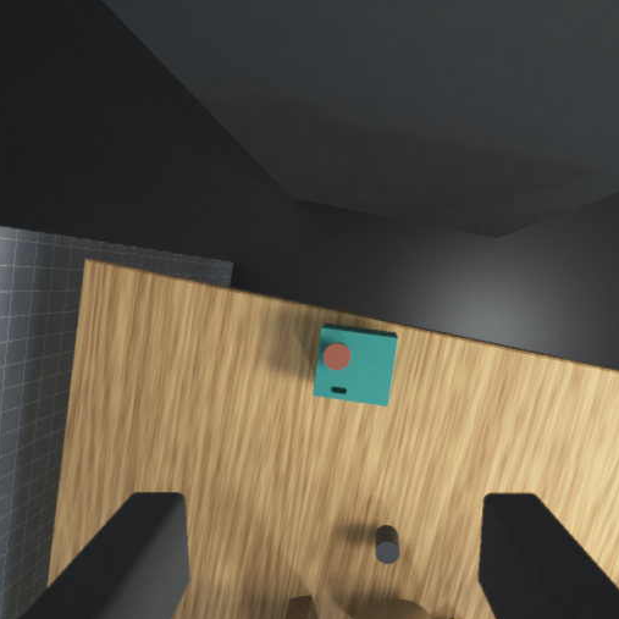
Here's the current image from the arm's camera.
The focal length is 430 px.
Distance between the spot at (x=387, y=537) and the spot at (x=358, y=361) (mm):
172 mm
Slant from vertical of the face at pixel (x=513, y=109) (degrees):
0 degrees
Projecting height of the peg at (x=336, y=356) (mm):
7 mm
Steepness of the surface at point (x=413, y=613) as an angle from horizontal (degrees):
90 degrees
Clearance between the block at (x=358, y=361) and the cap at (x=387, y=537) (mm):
130 mm
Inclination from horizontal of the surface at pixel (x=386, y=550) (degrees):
1 degree
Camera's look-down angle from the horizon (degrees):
81 degrees
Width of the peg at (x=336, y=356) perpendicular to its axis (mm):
22 mm
